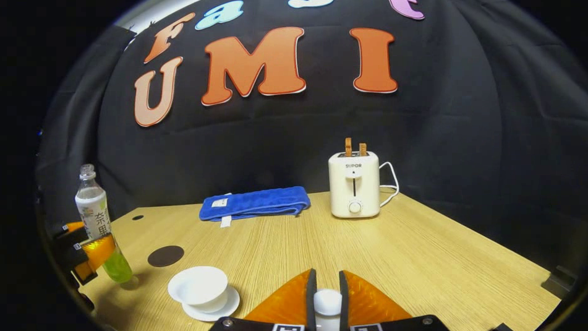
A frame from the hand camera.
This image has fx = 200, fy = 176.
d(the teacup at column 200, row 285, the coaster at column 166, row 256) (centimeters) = 23.0
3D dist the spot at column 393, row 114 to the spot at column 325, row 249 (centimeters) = 56.8
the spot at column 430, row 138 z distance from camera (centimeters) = 60.6
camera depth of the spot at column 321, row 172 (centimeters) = 70.3
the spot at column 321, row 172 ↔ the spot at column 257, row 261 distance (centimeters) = 45.7
